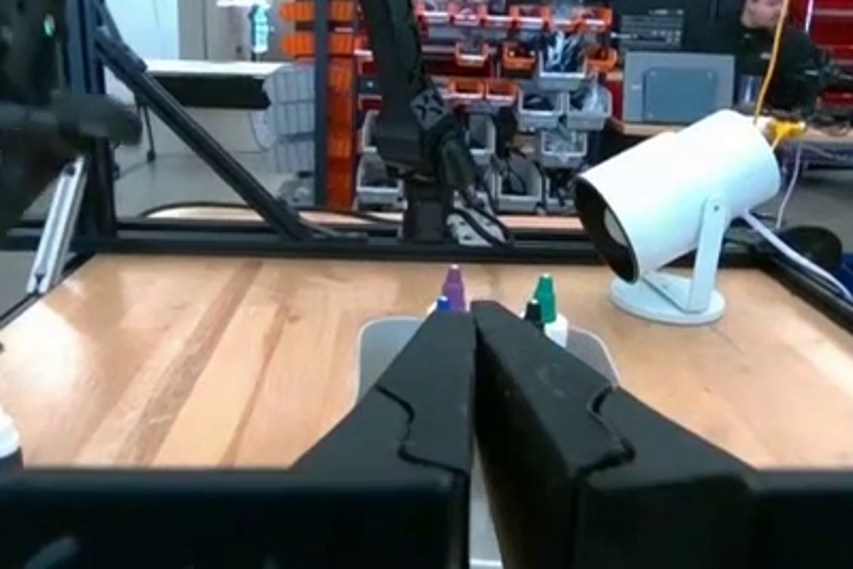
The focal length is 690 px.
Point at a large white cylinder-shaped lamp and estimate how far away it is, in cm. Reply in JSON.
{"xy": [662, 197], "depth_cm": 57.9}
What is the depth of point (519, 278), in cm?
70.9
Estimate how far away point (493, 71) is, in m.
2.309
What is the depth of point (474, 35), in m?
2.273
